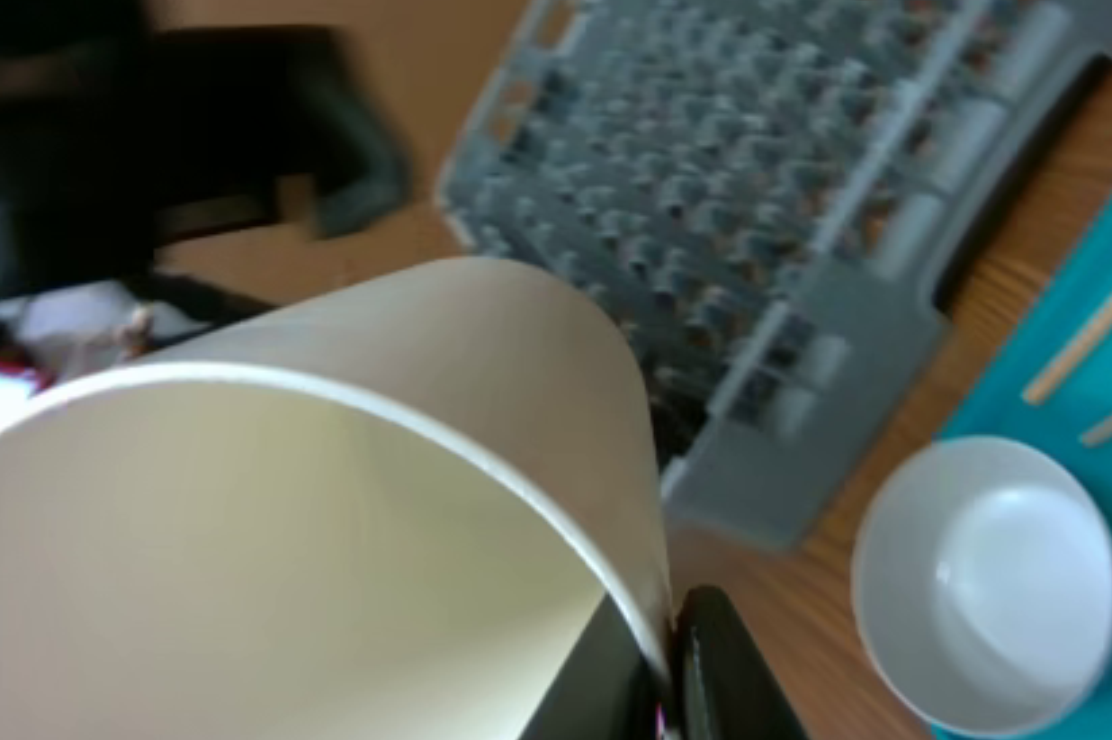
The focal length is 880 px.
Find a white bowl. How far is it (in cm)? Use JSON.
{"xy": [986, 571], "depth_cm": 40.2}
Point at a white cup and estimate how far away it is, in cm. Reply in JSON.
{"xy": [255, 571], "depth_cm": 12.4}
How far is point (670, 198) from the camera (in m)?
0.66
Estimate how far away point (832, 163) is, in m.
0.55
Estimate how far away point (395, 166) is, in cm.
24.0
